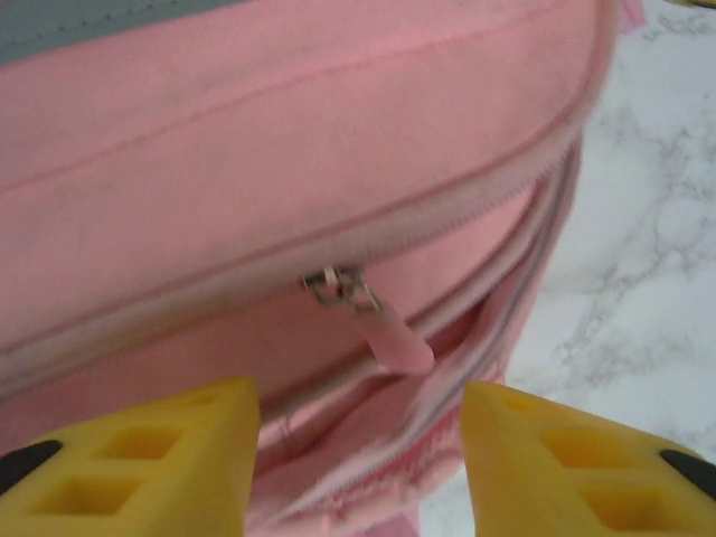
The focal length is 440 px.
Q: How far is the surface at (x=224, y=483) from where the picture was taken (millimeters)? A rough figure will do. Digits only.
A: 74
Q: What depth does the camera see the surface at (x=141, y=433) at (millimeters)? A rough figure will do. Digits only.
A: 71
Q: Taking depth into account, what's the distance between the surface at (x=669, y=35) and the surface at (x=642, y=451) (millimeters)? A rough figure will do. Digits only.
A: 340
